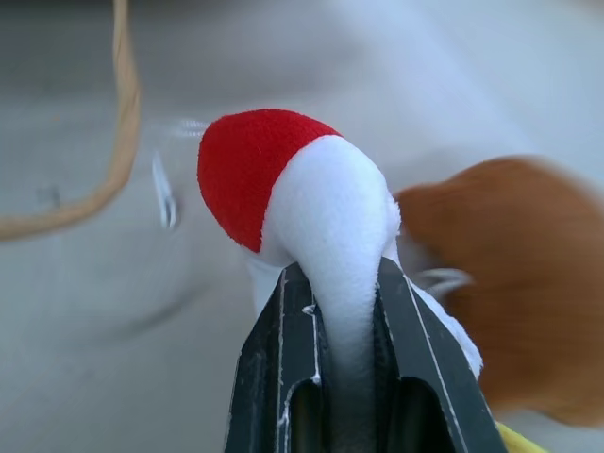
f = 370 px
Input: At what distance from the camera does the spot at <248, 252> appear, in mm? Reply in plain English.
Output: The spot at <248, 252> sits 106 mm from the camera.
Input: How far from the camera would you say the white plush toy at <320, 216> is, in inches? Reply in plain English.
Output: Measured from the camera, the white plush toy at <320, 216> is 2.9 in away.
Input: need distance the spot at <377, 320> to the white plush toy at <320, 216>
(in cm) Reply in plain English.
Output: The Euclidean distance from the spot at <377, 320> to the white plush toy at <320, 216> measures 2.3 cm.
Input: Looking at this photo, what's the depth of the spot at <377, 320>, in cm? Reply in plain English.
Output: Seen from the camera, the spot at <377, 320> lies at a depth of 6.5 cm.
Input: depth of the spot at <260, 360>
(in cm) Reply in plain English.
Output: The distance between the lens and the spot at <260, 360> is 6.0 cm.
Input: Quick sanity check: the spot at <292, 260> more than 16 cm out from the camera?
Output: No
